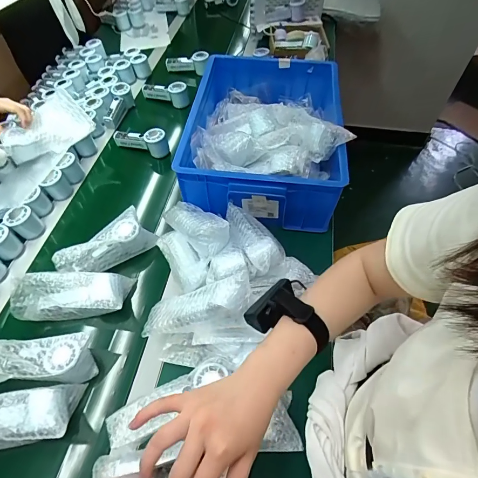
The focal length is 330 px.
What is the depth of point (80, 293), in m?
0.59
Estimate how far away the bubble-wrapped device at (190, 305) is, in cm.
56.5
